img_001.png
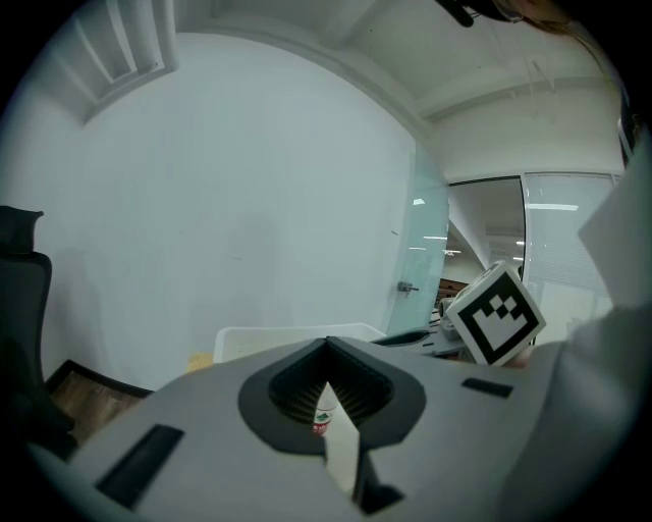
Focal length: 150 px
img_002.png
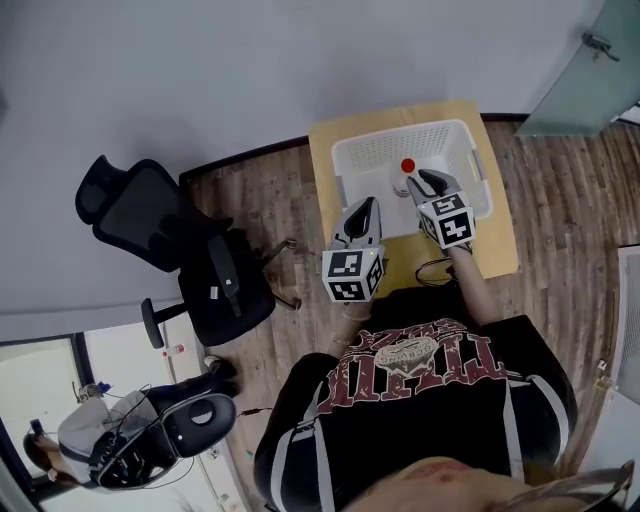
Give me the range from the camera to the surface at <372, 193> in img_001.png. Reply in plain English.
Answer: It's roughly 101.5 cm from the lens.
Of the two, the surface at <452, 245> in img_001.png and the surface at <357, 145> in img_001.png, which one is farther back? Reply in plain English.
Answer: The more distant is the surface at <452, 245> in img_001.png.
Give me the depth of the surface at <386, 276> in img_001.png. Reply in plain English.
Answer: I'd estimate 119.3 cm.
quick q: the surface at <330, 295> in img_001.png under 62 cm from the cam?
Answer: No.
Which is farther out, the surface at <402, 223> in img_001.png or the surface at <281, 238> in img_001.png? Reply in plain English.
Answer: The surface at <402, 223> in img_001.png sits farther back.
